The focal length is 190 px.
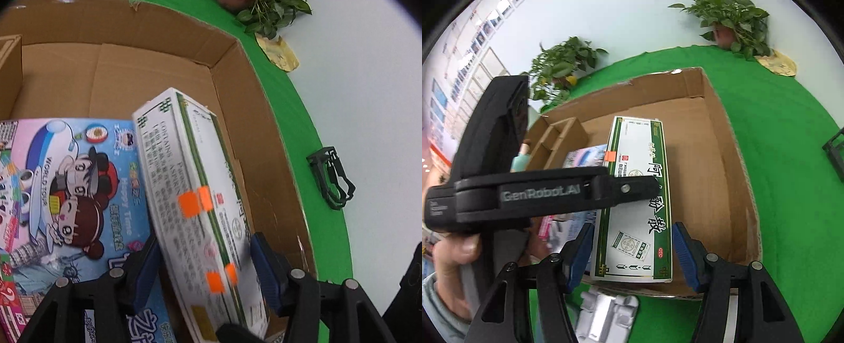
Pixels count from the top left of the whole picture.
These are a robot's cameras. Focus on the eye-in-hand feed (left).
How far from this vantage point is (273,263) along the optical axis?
8.4cm

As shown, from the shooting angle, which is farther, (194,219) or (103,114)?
(103,114)

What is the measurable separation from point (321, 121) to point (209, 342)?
0.56 m

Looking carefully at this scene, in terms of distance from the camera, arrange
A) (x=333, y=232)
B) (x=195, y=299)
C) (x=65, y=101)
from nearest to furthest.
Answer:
1. (x=195, y=299)
2. (x=65, y=101)
3. (x=333, y=232)

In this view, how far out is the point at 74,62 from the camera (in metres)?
0.14

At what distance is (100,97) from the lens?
0.487ft

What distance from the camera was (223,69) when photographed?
0.23 meters

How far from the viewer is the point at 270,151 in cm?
18.4

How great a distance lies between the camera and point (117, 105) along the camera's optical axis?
157mm

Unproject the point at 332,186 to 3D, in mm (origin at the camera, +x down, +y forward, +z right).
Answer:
(34, 407, 300)

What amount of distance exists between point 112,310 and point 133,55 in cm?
23.5

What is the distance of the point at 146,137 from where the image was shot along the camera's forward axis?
0.361ft

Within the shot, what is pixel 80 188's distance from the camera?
0.09 metres

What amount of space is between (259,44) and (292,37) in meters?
0.14

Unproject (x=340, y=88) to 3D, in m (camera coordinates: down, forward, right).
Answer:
(-0.236, 0.409, 0.362)

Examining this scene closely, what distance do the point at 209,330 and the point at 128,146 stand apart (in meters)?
0.13

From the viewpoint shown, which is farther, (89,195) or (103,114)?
(103,114)
